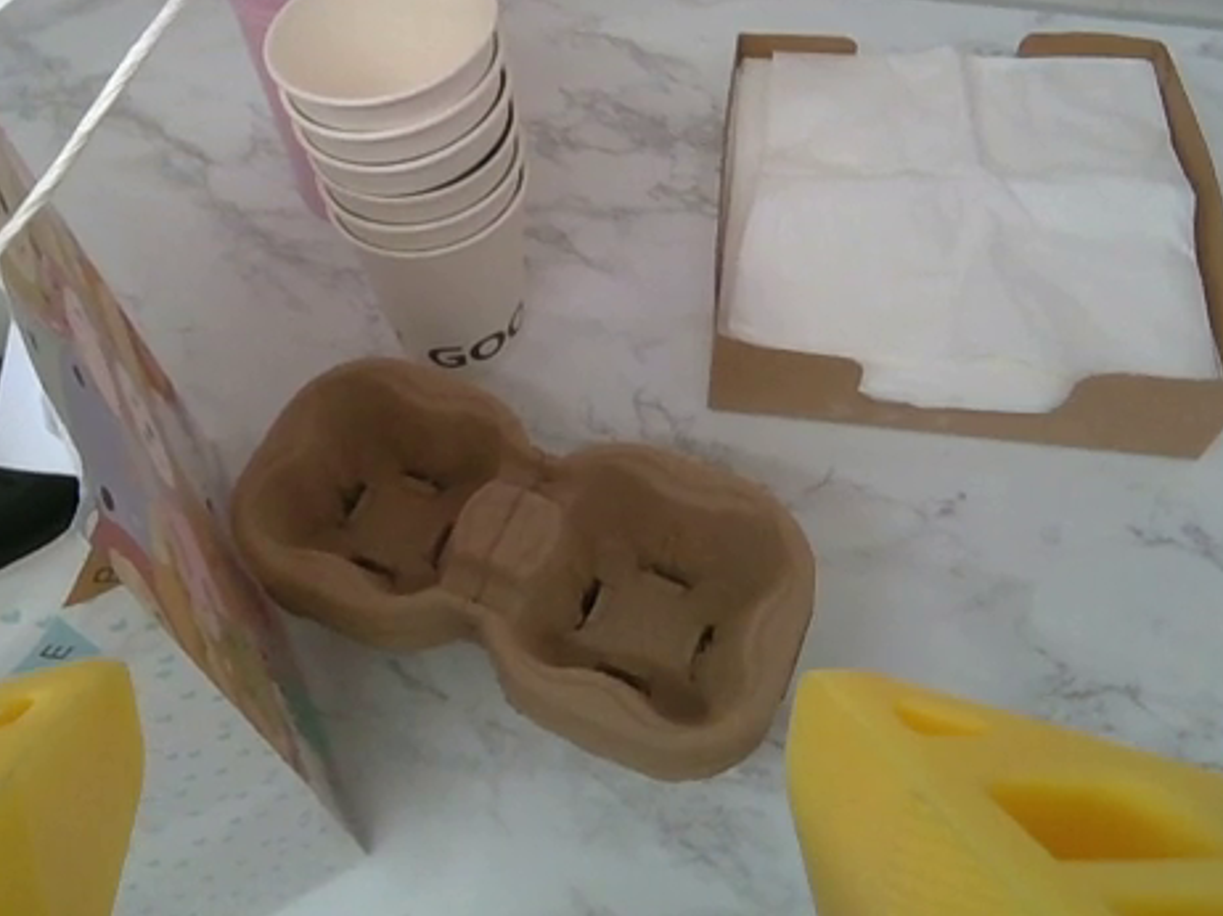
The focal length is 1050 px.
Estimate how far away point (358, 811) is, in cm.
39.9
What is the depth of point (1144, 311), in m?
0.438
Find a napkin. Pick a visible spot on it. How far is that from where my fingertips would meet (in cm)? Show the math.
Where the fingertips would meet: at (462, 712), depth ≈ 9.3 cm
Napkin: at (967, 226), depth ≈ 47.1 cm
Ahead = object depth - fingertip depth = 47.1 - 9.3 = 37.8 cm
Right of the fingertips ≈ 23.0 cm
Down from the fingertips ≈ -7.6 cm
Distance = sqrt(ahead^2 + right^2 + down^2) = sqrt(37.8^2 + 23.0^2 + (-7.6)^2) = 44.9 cm
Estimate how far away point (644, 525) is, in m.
0.398
